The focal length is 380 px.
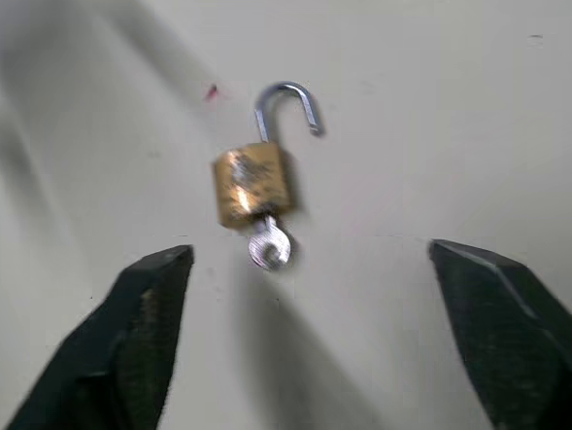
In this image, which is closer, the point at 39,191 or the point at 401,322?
the point at 401,322

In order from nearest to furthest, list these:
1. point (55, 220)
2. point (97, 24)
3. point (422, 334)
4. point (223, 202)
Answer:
point (422, 334) < point (223, 202) < point (55, 220) < point (97, 24)

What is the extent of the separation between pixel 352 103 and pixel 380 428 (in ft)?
0.320

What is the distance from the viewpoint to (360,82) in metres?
0.131

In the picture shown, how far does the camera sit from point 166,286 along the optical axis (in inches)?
3.14

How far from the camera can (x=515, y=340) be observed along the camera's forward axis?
0.067 meters

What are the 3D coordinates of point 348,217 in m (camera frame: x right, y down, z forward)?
(0.019, 0.001, 0.118)

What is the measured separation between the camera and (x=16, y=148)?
17.6 centimetres

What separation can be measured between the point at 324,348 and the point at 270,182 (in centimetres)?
5.3

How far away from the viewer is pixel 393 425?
0.097 meters

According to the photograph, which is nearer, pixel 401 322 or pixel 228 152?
pixel 401 322

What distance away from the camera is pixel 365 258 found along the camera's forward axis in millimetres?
113

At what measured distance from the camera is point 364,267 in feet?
0.369

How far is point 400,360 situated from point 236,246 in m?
0.059

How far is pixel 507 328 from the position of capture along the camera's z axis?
6.9 centimetres

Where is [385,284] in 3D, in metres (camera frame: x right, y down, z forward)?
(0.028, 0.020, 0.109)

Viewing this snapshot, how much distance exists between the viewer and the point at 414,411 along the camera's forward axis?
96 mm

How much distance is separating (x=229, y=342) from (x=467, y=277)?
71 millimetres

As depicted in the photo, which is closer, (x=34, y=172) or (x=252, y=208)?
(x=252, y=208)

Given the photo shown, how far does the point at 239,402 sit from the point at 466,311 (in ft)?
0.225

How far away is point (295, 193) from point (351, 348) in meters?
0.050

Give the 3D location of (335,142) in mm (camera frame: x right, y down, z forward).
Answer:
(16, -24, 126)

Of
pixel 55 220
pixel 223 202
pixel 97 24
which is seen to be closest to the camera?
pixel 223 202
